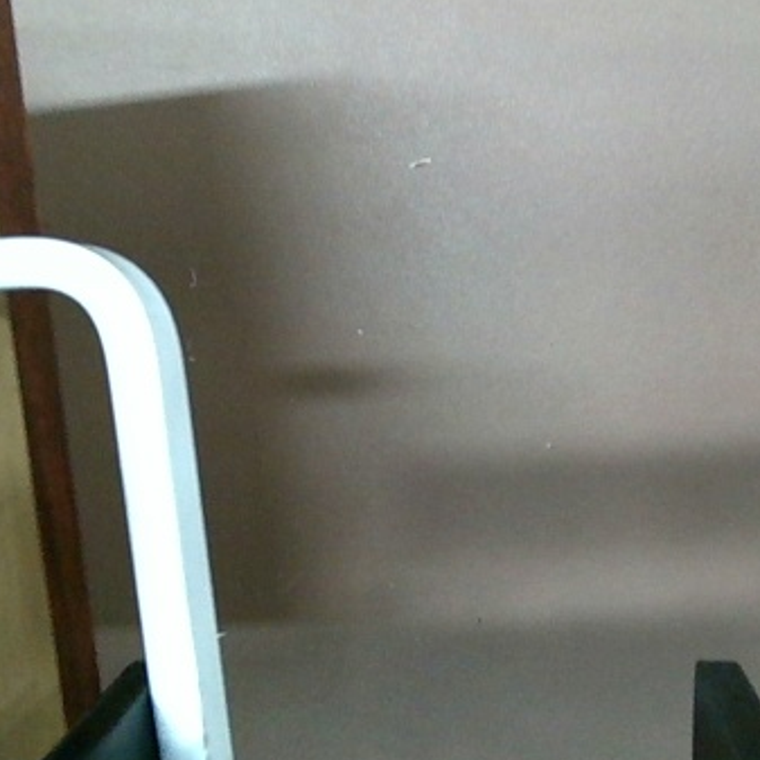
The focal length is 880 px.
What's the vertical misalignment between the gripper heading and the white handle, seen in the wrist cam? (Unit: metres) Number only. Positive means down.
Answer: -0.073
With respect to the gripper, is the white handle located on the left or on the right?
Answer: left
